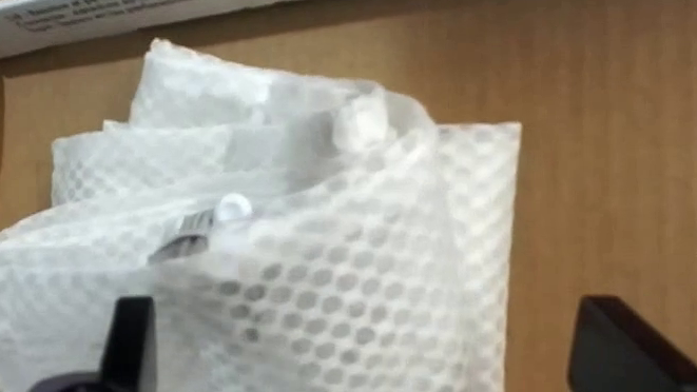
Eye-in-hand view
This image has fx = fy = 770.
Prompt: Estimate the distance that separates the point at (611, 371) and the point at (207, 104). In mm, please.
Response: Roughly 131 millimetres

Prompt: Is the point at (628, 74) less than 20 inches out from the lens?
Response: Yes

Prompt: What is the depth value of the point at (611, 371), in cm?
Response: Roughly 15 centimetres

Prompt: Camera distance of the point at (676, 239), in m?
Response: Roughly 0.22 metres

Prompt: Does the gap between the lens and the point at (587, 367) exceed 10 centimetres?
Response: Yes

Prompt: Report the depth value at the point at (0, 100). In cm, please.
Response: Roughly 32 centimetres

